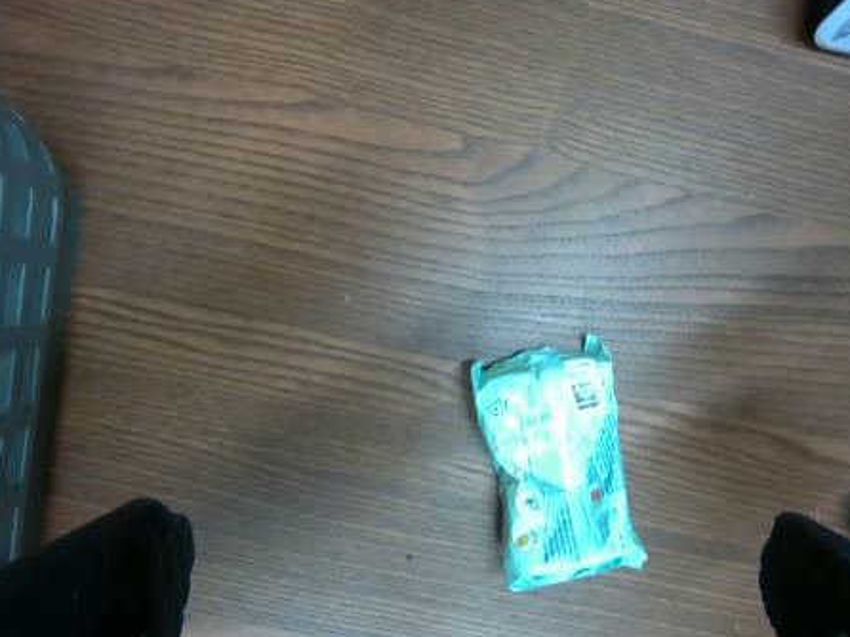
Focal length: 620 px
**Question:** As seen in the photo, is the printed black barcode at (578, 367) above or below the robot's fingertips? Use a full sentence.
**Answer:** The printed black barcode at (578, 367) appears above the robot's fingertips in the photo.

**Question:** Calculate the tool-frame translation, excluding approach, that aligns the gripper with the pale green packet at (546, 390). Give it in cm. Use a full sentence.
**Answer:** Aligning the claw with the pale green packet at (546, 390) in the tool frame takes 4.0 cm to the right and 10.2 cm down.

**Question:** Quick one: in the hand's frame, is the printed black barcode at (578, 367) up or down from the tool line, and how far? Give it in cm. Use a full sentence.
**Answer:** The up/down move of the end effector in its own frame that lines it up with the printed black barcode at (578, 367) is 9.3 cm down.

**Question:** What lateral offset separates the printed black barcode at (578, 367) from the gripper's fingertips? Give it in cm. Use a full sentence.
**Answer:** The side-to-side move that centers the gripper on the printed black barcode at (578, 367) is 5.7 cm to the right.

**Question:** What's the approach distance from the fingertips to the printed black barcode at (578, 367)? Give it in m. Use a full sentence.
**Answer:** Along the gripper's pointing direction, the printed black barcode at (578, 367) lies ahead of the fingertips by 0.209 m.

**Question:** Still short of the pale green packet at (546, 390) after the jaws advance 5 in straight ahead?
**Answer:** Yep.

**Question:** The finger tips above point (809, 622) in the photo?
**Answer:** Yep.

